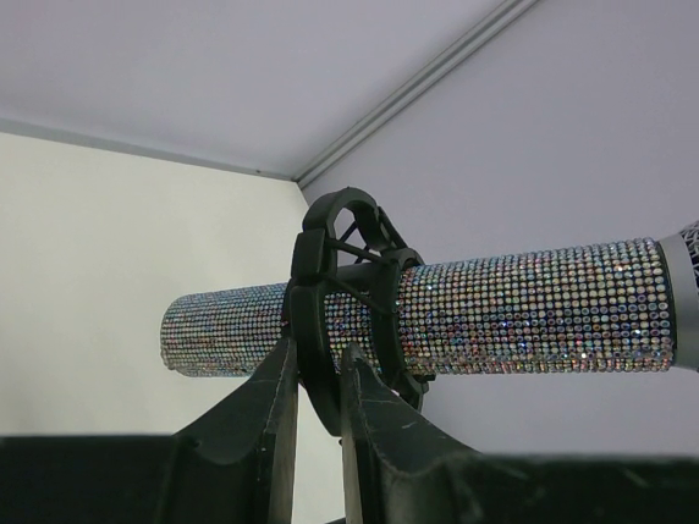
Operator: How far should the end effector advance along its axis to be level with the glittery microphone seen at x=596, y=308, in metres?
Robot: 0.007 metres.
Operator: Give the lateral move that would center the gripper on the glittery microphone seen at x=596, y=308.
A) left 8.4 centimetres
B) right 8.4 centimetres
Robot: B
